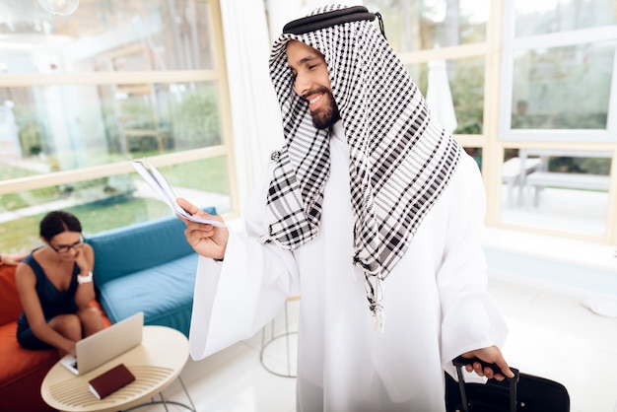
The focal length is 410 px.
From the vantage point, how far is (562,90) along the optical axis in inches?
122

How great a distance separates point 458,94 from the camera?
142 inches

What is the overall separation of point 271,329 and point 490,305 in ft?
6.77

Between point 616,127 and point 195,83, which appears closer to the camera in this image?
point 616,127

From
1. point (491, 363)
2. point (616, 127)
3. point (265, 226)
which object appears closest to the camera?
point (491, 363)

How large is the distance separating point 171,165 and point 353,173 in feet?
9.33

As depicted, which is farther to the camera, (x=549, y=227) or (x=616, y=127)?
(x=549, y=227)

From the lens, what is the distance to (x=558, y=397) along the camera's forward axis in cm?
111

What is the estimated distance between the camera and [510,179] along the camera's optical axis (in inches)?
142

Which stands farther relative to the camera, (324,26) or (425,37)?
(425,37)

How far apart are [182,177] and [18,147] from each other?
4.05ft

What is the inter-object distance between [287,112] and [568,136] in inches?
105

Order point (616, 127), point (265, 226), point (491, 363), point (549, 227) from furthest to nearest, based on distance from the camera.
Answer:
point (549, 227)
point (616, 127)
point (265, 226)
point (491, 363)

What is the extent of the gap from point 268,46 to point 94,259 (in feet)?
7.14

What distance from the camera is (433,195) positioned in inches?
44.4

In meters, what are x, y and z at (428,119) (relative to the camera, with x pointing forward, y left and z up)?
(1.17, -0.34, 0.24)

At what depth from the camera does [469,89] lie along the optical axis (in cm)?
353

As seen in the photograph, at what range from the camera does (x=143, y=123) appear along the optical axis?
3.45 m

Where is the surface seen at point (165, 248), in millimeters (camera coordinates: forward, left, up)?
(3203, 1108, -331)

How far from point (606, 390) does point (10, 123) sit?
3.92 m

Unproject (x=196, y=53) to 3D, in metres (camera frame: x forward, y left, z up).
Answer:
(3.73, 1.01, 1.37)

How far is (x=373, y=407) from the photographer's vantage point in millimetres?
1248

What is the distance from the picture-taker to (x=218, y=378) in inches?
96.4
